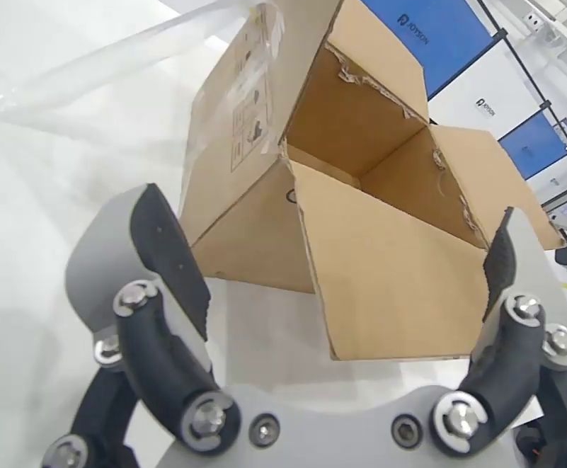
For this image, is the spot at column 181, row 378 less than 20 cm away from the camera?
[1] Yes [2] No
1
Is the spot at column 471, row 72 more distant from the camera than 100 cm?
[1] Yes [2] No
1
Where along the depth axis is the spot at column 486, row 213, counting from the camera?
[1] 39.5 cm [2] 189.6 cm [3] 86.5 cm
1
Roughly how far is the spot at column 471, row 72 from the spot at column 486, row 213 in the actual scene?
[1] 333.6 cm [2] 206.0 cm
1
Estimate the depth separation of the spot at column 525, row 144 relative to the spot at column 402, row 423.
[1] 103.3 cm [2] 370.2 cm [3] 195.5 cm [4] 54.5 cm
2
distance camera the spot at column 399, row 381
[1] 109.6 cm [2] 25.4 cm [3] 67.3 cm [4] 41.3 cm
4
Give me the direct distance from the spot at column 525, row 144 to the spot at column 402, row 423.
[1] 228.1 cm [2] 491.1 cm [3] 1057.5 cm [4] 105.9 cm
2
Depth estimate for the spot at column 502, row 50, please.
[1] 270.8 cm [2] 413.2 cm
1
